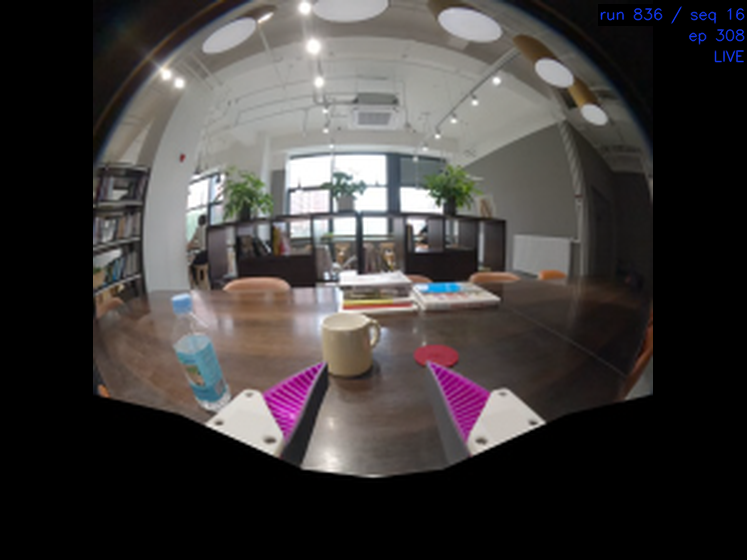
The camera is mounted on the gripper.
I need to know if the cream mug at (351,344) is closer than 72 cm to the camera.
yes

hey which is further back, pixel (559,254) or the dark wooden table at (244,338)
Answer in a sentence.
Out of pixel (559,254) and the dark wooden table at (244,338), the one further from the camera is pixel (559,254).

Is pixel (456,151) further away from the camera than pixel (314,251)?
yes

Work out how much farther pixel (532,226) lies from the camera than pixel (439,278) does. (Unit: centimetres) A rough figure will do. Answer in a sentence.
Pixel (532,226) is farther from the camera than pixel (439,278) by 134 cm.

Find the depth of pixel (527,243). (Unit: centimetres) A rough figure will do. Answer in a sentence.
From the lens, pixel (527,243) is about 335 cm away.

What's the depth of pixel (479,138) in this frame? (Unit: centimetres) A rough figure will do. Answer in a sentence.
From the viewpoint of this photo, pixel (479,138) is 432 cm away.

